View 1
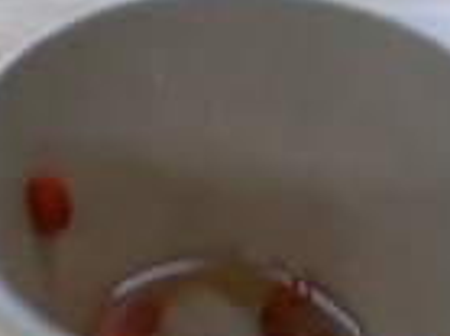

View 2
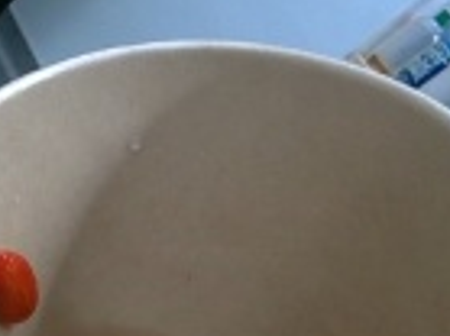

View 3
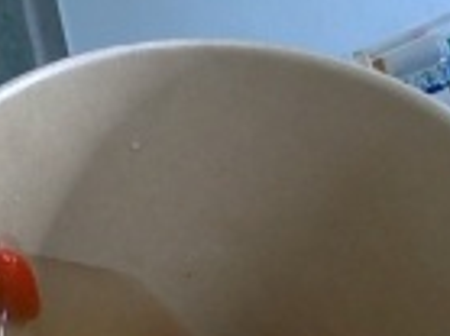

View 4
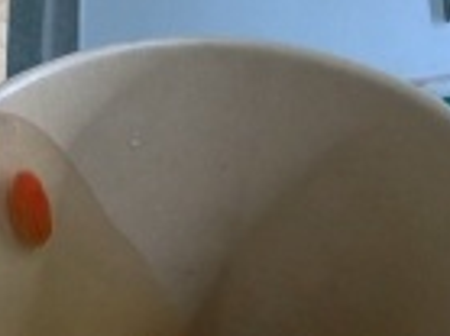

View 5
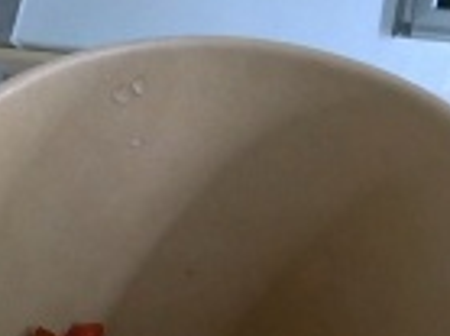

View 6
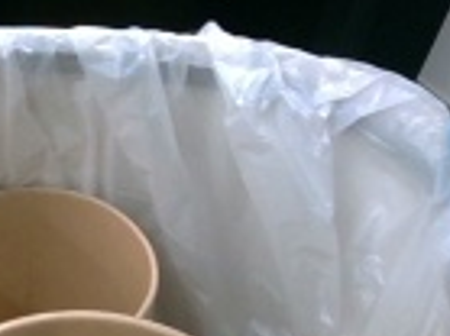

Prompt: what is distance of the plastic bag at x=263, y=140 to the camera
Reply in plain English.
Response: The plastic bag at x=263, y=140 sits about 217 millimetres away.

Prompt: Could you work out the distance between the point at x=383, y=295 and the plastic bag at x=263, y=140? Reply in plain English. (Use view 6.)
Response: About 57 millimetres apart.

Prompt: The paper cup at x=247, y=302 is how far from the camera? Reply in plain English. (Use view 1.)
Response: Somewhere near 141 millimetres.

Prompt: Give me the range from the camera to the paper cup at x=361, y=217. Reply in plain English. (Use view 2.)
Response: 106 millimetres from the camera.

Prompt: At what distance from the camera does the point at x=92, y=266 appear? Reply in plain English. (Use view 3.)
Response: Around 112 millimetres.

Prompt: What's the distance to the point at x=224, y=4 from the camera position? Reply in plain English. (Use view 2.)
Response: About 1588 millimetres from the camera.

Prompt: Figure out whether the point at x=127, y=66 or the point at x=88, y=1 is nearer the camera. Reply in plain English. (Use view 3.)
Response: The point at x=127, y=66, it seems.

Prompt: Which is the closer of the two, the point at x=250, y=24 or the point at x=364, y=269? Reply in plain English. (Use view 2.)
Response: The point at x=364, y=269 is the nearer one.

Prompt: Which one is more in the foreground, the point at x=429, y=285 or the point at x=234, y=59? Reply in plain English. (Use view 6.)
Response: It looks like the point at x=429, y=285 is nearer.

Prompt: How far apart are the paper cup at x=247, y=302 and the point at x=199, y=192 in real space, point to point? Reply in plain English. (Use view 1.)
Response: About 24 millimetres.

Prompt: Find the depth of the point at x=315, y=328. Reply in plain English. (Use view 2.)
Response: Approximately 121 millimetres.

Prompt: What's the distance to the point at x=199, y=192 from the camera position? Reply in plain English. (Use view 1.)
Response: Close to 138 millimetres.

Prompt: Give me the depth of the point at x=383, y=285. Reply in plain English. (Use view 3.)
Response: That's 103 millimetres.

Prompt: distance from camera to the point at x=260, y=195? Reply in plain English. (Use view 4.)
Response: Depth: 116 millimetres.

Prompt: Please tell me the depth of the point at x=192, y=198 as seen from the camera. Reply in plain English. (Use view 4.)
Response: The point at x=192, y=198 sits about 116 millimetres away.

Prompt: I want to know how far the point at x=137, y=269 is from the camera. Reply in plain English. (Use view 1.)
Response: Roughly 142 millimetres.

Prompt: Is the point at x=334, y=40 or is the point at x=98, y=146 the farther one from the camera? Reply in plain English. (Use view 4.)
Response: The point at x=334, y=40 is farther.

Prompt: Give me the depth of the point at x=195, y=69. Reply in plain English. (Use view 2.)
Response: About 100 millimetres from the camera.

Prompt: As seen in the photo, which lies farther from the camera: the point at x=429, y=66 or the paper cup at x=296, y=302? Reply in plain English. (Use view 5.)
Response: The point at x=429, y=66 is further away.

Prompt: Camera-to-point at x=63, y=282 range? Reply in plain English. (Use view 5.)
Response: Estimated at 113 millimetres.

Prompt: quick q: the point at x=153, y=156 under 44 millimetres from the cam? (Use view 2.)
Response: no

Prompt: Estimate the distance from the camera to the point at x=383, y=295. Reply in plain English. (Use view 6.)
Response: Its depth is about 204 millimetres.

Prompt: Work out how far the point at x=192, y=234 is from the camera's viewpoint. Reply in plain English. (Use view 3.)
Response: Depth: 118 millimetres.

